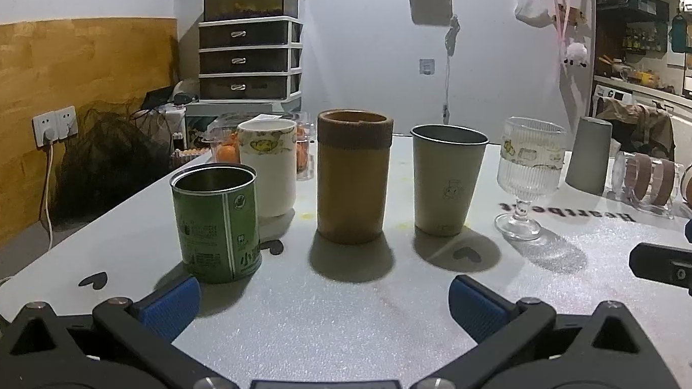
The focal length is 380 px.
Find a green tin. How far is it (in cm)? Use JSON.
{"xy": [214, 196], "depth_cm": 27.5}
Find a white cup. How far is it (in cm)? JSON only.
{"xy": [267, 143], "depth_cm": 37.7}
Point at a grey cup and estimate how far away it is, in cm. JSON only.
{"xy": [447, 155], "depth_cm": 33.9}
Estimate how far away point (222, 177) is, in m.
0.33
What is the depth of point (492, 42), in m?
1.19
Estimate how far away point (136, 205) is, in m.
0.45
